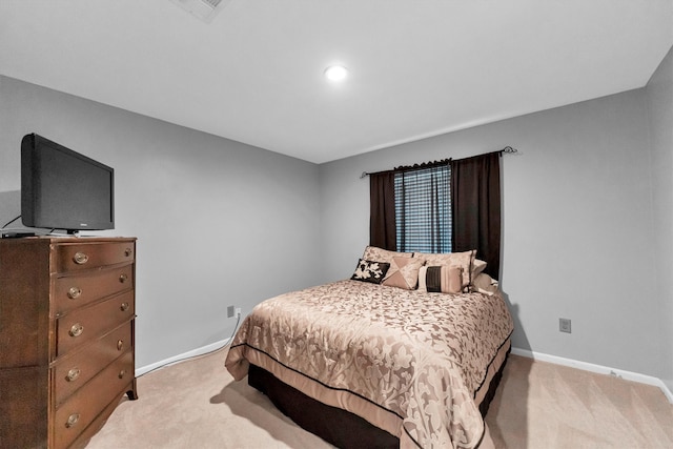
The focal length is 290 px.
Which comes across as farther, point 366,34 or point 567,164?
point 567,164

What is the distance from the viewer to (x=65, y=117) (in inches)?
88.0

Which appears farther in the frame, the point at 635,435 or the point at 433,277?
the point at 433,277

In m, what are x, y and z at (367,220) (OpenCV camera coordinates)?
(0.43, -0.06, 3.99)

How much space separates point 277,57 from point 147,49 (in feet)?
2.55

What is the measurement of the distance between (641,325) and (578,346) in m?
0.47

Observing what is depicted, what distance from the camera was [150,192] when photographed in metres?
2.69

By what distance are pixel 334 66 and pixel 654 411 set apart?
3133mm

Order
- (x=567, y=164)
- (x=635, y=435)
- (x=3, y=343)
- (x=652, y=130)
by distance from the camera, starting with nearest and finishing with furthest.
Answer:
(x=3, y=343) < (x=635, y=435) < (x=652, y=130) < (x=567, y=164)

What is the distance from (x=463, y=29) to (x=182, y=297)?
10.5 ft

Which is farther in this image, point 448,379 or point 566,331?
point 566,331

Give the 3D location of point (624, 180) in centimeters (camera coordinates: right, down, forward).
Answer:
(237, -36, 235)

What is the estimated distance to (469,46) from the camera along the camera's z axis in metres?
1.76

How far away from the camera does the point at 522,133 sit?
2.83 metres

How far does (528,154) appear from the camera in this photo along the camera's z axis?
279 centimetres

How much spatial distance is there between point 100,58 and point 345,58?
157 cm

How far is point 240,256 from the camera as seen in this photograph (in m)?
3.43

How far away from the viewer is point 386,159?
3.84 meters

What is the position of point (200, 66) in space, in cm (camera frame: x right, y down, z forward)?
(-92, -107, 194)

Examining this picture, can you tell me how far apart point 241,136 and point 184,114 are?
0.70m

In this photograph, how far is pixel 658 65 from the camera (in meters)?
2.00

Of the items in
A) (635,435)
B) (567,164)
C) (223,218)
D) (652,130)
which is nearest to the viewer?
(635,435)

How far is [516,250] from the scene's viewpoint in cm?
285
